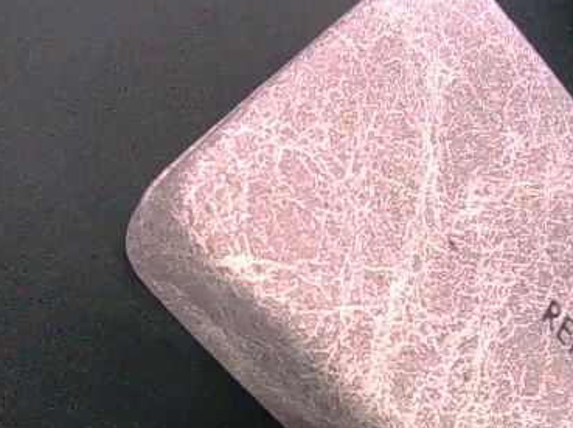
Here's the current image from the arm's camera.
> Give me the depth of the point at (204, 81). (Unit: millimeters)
The range from the camera to the point at (204, 81) is 109 mm.
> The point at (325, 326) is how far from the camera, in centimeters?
The point at (325, 326) lies at roughly 6.8 cm from the camera.
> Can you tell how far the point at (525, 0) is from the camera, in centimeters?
The estimated depth of the point at (525, 0) from the camera is 15.6 cm.
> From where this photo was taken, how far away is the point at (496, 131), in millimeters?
In camera coordinates, the point at (496, 131) has a depth of 88 mm.
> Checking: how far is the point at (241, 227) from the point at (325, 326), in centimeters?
In the real scene, the point at (241, 227) and the point at (325, 326) are separated by 1.5 cm, point to point.
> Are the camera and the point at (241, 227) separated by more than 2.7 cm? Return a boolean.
True
